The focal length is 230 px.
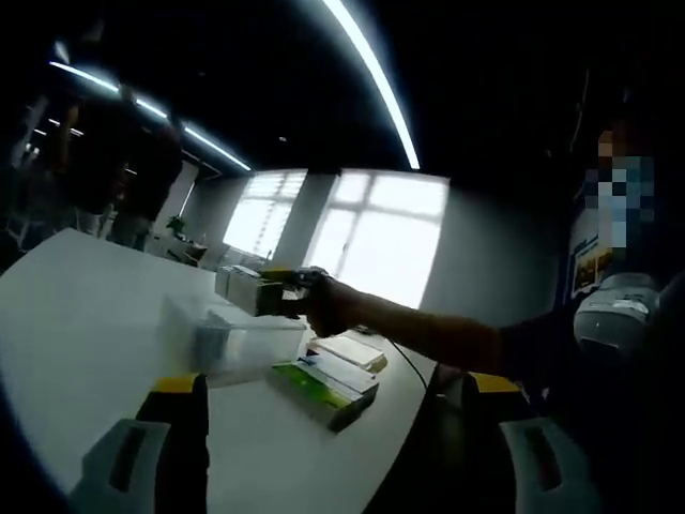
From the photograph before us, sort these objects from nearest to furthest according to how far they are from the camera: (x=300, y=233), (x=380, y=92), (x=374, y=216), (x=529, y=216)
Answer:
1. (x=380, y=92)
2. (x=529, y=216)
3. (x=374, y=216)
4. (x=300, y=233)

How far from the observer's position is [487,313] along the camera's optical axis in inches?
82.45

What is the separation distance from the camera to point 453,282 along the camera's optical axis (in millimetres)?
2372

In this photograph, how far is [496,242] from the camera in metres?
2.19

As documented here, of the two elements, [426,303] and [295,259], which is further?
[295,259]

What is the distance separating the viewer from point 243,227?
14.386ft

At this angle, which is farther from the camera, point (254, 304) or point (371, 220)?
point (371, 220)

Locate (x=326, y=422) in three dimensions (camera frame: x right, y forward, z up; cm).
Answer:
(-1.5, 23.0, -18.3)

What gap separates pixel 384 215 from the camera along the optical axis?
2978 mm

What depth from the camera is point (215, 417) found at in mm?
168

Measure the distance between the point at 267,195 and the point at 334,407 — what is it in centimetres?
462.1

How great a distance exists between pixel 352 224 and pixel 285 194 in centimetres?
166.1

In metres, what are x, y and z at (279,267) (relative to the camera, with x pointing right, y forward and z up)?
(-0.956, 3.580, 0.064)

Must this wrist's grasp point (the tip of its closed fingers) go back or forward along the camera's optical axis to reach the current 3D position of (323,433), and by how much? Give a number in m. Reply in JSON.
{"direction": "forward", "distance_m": 0.089}

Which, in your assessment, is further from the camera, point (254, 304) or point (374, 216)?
point (374, 216)

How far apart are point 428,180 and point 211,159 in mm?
5157

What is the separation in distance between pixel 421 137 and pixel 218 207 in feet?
16.47

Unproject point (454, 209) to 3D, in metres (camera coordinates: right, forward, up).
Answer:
(1.465, 2.532, 0.785)

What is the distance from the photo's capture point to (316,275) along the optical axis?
376mm

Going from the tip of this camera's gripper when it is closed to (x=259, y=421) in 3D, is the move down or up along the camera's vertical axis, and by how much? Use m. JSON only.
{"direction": "down", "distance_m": 0.112}

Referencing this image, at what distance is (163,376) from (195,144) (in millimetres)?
5777

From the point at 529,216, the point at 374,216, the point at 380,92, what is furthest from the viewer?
the point at 374,216

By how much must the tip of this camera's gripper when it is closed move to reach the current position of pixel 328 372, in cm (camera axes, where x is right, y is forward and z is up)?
(-1.5, 21.5, -11.2)

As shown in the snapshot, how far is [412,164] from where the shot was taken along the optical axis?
8.193 ft

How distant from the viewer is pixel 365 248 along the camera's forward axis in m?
3.01

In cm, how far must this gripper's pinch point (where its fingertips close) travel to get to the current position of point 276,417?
16.5

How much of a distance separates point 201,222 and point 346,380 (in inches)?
254.55
